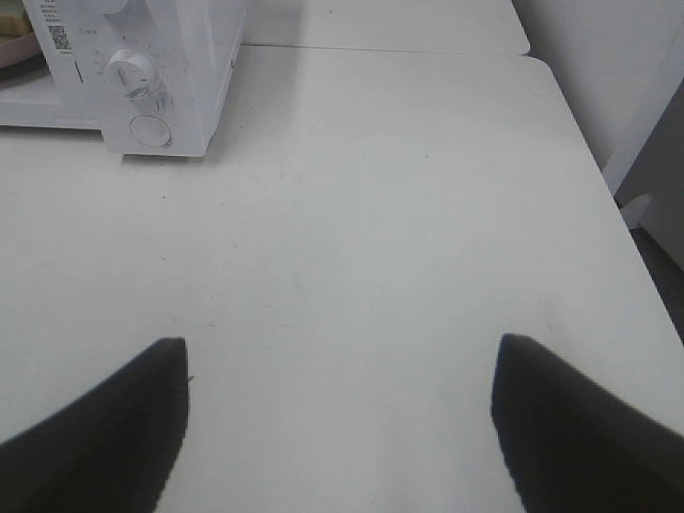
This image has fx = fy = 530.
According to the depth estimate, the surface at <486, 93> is 0.629 meters from the camera.
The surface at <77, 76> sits 0.457 meters from the camera.
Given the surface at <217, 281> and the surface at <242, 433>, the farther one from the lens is the surface at <217, 281>.
